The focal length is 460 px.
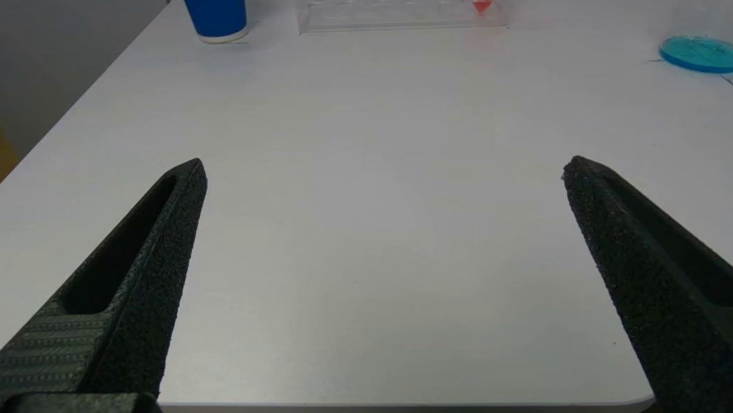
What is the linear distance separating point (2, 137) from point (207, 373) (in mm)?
2324

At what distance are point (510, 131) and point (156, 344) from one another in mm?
332

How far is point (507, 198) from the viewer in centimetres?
31.1

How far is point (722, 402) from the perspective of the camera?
0.07 m

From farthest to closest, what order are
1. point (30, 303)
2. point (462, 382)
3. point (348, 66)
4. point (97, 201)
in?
point (348, 66), point (97, 201), point (30, 303), point (462, 382)

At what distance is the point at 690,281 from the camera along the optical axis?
8.4 cm

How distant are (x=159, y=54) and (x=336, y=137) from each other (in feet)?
0.90

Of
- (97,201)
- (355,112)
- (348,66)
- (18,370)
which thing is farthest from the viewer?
(348,66)

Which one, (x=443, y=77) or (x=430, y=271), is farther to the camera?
(x=443, y=77)

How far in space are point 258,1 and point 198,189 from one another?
0.59 metres

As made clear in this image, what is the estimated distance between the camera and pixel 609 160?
33.6 cm

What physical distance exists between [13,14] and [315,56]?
598 millimetres

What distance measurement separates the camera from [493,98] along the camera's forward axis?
1.327ft

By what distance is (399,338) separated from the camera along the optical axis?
24.0 cm

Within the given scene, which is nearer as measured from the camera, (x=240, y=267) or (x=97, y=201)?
(x=240, y=267)

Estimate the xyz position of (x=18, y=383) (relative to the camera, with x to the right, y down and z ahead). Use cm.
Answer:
(-4.8, 2.4, 6.2)

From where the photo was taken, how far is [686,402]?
3.10 inches

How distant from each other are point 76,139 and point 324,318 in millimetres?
289

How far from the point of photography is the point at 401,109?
39.6 centimetres

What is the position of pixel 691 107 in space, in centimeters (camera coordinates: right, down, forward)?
(27.2, -8.3, 38.1)

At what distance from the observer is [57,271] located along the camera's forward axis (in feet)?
0.92

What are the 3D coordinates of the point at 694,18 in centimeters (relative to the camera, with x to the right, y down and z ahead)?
(29.7, -17.0, 40.9)

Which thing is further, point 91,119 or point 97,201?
point 91,119
